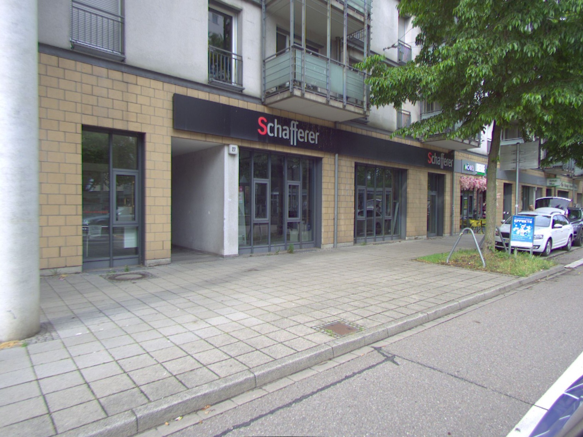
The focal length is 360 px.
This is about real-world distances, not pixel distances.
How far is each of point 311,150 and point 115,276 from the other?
274 inches

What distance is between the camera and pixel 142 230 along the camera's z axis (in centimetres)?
851

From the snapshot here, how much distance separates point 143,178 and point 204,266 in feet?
8.12

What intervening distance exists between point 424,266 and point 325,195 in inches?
168

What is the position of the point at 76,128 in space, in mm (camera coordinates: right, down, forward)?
(-4343, -1754, 7196)

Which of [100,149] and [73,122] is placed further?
[100,149]

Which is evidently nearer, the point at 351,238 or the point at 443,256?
the point at 443,256

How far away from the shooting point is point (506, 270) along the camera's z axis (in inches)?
340

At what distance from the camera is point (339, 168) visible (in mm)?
12578

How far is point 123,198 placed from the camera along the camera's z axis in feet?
32.6

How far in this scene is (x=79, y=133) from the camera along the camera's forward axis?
7.56 m

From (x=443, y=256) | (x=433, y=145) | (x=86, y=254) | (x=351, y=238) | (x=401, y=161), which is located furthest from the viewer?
(x=433, y=145)

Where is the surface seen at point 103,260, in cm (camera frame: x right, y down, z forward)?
(-419, 90, 799)

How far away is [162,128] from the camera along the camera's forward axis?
8389mm

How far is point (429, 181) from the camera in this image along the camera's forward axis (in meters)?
19.6

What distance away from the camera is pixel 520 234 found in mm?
10688

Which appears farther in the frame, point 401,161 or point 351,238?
point 401,161

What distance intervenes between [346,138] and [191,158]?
526 centimetres

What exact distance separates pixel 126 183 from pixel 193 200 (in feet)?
6.44

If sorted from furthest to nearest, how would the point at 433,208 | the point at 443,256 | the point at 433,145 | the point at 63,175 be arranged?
the point at 433,208 > the point at 433,145 > the point at 443,256 > the point at 63,175

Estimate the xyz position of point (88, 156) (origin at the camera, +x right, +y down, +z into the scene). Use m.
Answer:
(-6.82, -2.01, 11.98)

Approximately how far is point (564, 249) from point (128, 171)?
15338mm

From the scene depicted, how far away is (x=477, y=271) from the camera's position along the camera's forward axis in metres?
8.31
